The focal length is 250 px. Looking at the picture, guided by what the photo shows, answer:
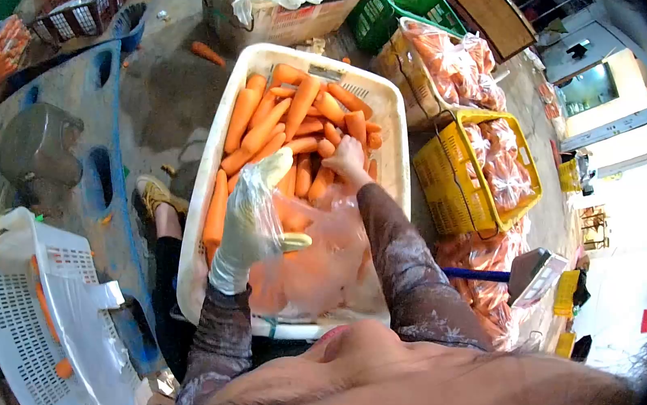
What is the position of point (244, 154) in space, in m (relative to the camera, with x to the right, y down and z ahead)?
(-0.187, -0.114, 0.566)

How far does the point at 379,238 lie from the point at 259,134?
0.364m

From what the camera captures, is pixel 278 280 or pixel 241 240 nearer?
pixel 241 240

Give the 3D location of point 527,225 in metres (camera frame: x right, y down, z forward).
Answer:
(1.042, 0.116, 0.951)

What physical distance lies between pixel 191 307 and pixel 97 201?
0.466 m

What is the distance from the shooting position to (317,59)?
0.603 meters

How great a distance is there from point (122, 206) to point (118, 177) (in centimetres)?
8.8

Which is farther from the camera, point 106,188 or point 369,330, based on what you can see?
point 106,188

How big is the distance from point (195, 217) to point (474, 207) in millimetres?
865

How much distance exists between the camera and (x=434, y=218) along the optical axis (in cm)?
100.9

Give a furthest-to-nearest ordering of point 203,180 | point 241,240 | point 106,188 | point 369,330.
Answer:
point 106,188 > point 203,180 > point 241,240 > point 369,330

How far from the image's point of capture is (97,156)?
19.83 inches

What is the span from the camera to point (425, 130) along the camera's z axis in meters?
0.912

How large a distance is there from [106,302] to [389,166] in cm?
84.4

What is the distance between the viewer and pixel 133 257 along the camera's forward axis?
0.512 m

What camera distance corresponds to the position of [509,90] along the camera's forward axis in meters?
1.813

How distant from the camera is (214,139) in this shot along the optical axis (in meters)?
0.452

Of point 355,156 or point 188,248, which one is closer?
point 188,248

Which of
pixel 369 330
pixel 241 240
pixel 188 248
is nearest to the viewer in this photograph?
pixel 369 330

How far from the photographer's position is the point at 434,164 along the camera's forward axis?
0.928 metres

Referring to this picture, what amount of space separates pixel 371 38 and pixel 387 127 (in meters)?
0.657

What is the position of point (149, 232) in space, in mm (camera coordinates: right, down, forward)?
(-567, 100, 671)

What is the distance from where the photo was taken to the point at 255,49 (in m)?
0.530
